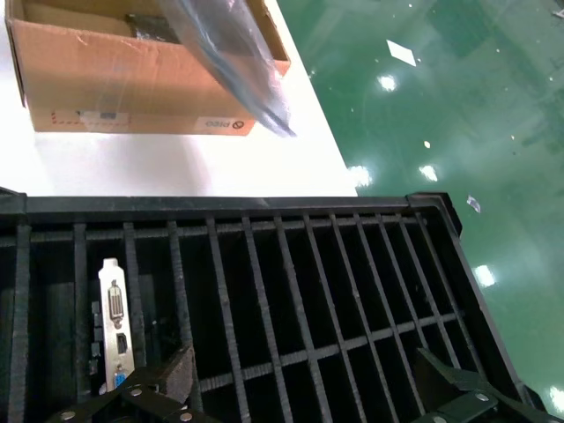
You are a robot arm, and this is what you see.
Input: Check the photo: how much farther is the spot at (x=323, y=145) than the spot at (x=86, y=383), in centimeters? Answer in JSON.
Output: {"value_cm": 41.1}
Input: distance the spot at (x=45, y=260) and the spot at (x=323, y=145)
Answer in centimeters. Answer in JSON.
Output: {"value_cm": 49.7}
Input: Find the depth of the spot at (x=45, y=260). Answer in centimeters. Answer in JSON.
Output: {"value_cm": 31.6}
Input: Give me the direct distance from the spot at (x=308, y=242) to the spot at (x=86, y=383). Answer in centimeters. Answer in JSON.
Output: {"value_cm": 25.1}
Input: depth from camera for the spot at (x=293, y=280)
Answer in centimeters. Answer in JSON.
Output: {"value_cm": 37.5}
